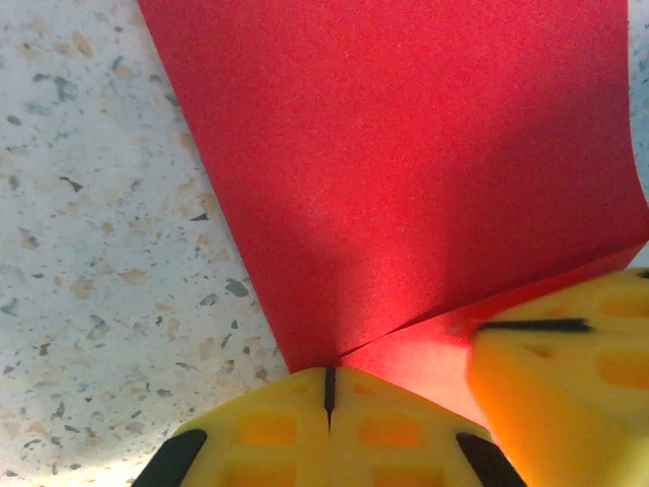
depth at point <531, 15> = 8 centimetres.
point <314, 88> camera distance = 7 centimetres.
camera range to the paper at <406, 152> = 8 centimetres.
